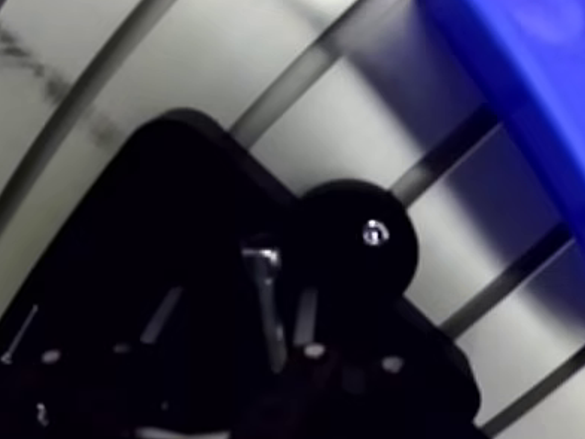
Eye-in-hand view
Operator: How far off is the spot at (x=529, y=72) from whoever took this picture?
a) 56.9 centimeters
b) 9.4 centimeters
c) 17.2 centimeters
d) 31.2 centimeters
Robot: b)
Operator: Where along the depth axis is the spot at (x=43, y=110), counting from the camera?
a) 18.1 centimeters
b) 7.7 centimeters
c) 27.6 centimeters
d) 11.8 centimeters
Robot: a)
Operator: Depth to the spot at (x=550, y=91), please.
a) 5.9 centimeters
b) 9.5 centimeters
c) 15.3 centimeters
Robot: b)
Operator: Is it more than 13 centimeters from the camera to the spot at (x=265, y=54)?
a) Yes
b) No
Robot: a)
